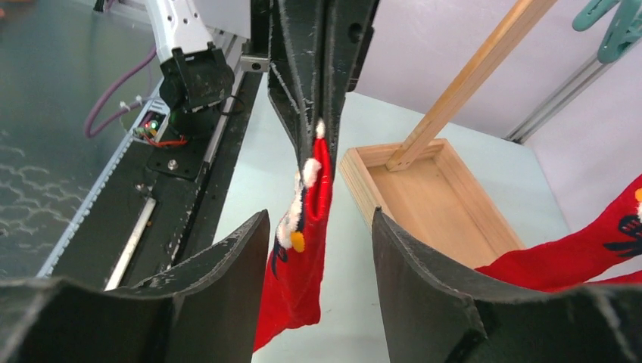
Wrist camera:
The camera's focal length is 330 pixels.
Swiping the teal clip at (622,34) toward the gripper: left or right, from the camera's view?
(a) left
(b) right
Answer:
a
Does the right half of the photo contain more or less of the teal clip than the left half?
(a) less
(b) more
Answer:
b
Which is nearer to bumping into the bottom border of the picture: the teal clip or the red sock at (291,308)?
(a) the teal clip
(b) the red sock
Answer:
b
